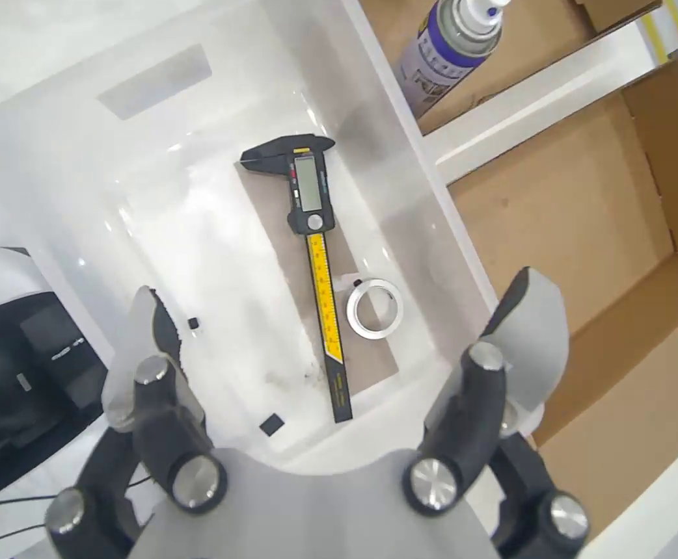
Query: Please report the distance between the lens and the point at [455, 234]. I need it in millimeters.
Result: About 177 millimeters.
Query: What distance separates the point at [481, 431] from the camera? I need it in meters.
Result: About 0.070 meters.
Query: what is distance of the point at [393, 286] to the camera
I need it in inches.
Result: About 10.2 inches.
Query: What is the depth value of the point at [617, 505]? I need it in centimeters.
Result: About 36.9 centimeters.
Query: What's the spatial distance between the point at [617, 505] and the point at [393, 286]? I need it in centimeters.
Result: About 41.7 centimeters.
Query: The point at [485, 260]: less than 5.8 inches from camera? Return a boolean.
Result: False
